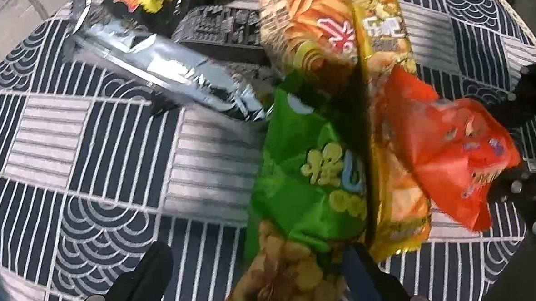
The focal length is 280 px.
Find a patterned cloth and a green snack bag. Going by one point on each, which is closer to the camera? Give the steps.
Patterned cloth: at (65, 161), depth: about 16.9 cm
Green snack bag: at (307, 200), depth: about 11.8 cm
Compare the depths: 11.8 < 16.9
Closer to the camera: green snack bag
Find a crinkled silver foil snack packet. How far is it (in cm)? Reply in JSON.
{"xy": [181, 73], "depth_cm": 13.1}
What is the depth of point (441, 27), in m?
0.195
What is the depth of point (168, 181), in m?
0.172
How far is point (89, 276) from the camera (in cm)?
15.1
